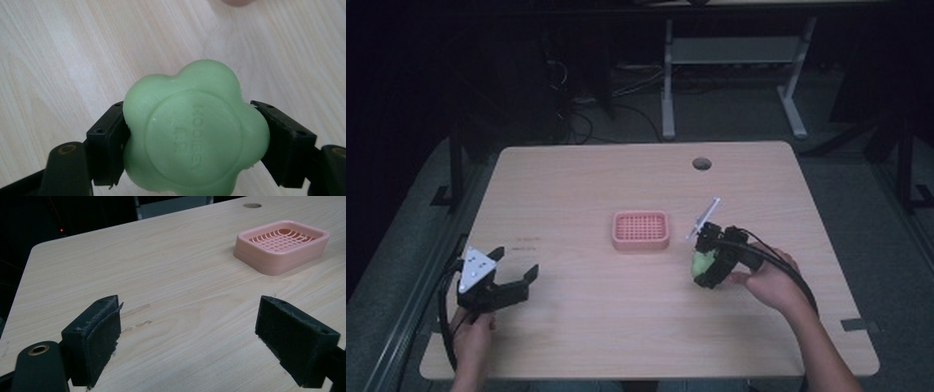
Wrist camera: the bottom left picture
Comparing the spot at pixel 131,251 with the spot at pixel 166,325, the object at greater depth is the spot at pixel 131,251.
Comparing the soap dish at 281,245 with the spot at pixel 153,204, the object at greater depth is the spot at pixel 153,204.
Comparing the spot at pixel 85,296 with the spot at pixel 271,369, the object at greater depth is the spot at pixel 85,296.
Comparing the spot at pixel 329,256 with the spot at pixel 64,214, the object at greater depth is the spot at pixel 64,214.
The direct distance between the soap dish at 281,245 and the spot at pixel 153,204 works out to one hundred thirty-seven centimetres.
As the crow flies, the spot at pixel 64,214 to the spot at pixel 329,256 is one hundred forty-three centimetres.
